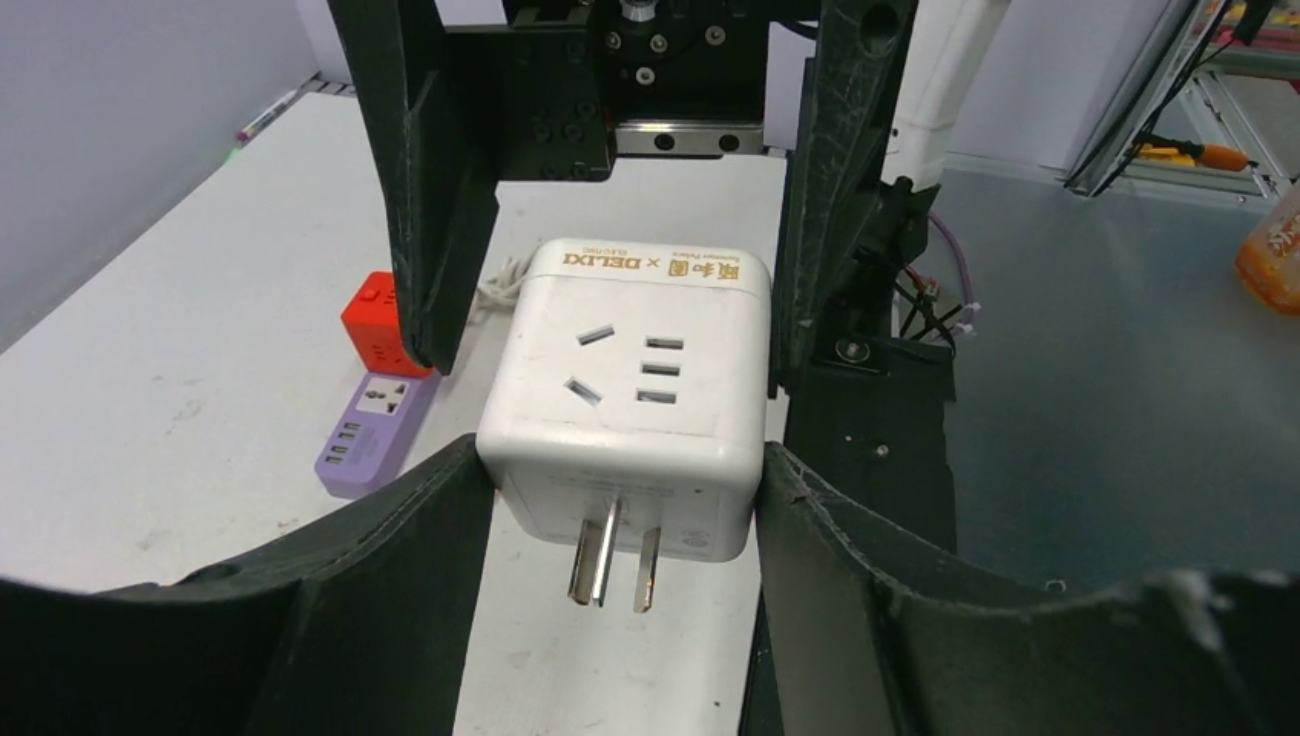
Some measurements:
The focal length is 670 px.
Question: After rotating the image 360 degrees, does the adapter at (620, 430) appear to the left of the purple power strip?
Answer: No.

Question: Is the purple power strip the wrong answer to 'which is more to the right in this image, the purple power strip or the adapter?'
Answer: Yes.

